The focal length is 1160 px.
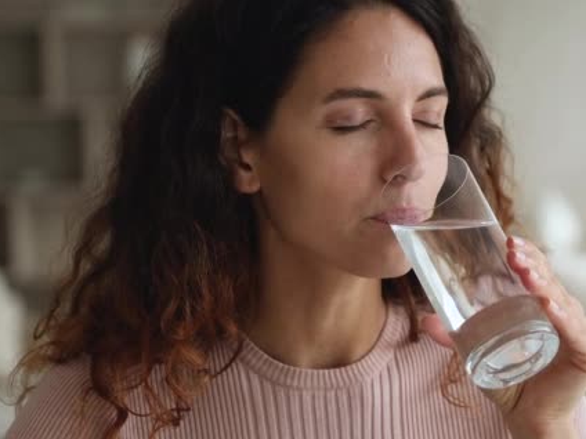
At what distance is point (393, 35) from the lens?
1196 mm

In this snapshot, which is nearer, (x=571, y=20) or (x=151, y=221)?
(x=151, y=221)

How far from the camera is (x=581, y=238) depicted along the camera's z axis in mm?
4974

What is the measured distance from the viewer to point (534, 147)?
4984mm

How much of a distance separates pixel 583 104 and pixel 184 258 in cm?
389

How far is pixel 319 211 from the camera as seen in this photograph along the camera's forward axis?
46.7 inches

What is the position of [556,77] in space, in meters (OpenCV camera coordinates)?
(1.13, -0.61, 4.93)

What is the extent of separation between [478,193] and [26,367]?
0.67 meters

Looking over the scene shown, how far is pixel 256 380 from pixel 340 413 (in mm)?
106

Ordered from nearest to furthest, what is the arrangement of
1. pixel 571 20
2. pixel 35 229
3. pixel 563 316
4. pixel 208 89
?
pixel 563 316 < pixel 208 89 < pixel 571 20 < pixel 35 229

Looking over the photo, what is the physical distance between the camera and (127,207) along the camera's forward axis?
1.39m

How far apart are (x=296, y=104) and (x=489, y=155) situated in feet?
1.15

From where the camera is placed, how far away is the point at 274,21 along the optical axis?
1226mm

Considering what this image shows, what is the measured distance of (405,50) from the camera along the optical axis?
3.89 ft

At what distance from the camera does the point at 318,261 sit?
4.27 ft

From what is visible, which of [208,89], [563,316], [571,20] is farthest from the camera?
[571,20]

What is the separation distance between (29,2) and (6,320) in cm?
236

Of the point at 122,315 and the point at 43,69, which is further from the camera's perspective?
the point at 43,69

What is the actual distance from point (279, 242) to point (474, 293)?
0.38 meters

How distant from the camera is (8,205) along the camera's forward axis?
18.6ft

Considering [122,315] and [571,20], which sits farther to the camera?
[571,20]

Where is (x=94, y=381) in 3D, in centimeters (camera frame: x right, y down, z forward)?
(-22, 18, 130)

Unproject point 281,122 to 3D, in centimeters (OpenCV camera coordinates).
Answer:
(-1, -10, 121)
